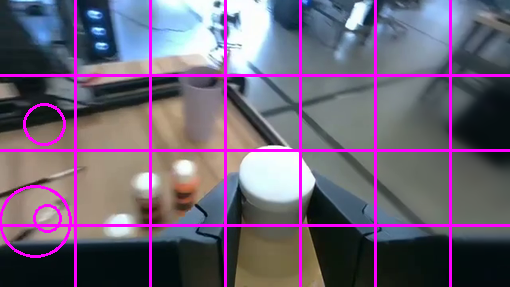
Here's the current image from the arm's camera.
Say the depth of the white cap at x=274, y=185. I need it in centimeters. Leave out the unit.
8.8
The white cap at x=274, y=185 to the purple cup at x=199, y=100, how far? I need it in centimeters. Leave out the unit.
38.0
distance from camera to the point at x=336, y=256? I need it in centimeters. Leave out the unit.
7.9
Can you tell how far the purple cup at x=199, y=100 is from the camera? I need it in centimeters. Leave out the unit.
44.5
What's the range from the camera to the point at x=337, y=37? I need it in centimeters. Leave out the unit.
311.9
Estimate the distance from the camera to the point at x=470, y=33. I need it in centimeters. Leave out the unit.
212.4
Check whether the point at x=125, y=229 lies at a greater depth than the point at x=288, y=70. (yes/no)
No
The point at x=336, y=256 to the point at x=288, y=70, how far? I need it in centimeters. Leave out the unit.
260.5
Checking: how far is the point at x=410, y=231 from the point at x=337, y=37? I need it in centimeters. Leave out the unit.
345.4
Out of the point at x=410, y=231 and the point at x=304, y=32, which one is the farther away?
point at x=304, y=32
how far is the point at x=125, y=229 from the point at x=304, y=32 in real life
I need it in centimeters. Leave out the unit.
353.5
